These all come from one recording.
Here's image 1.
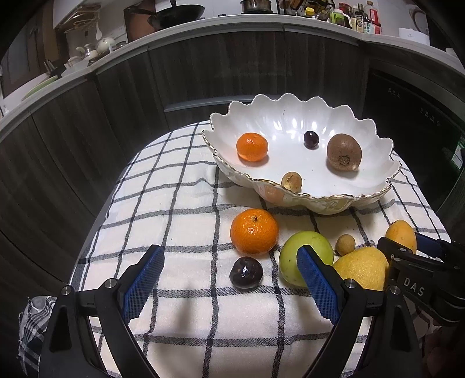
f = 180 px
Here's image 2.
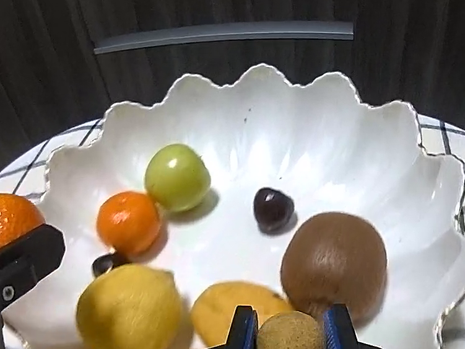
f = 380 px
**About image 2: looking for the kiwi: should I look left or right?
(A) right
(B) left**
A

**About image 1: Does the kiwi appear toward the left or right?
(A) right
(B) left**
A

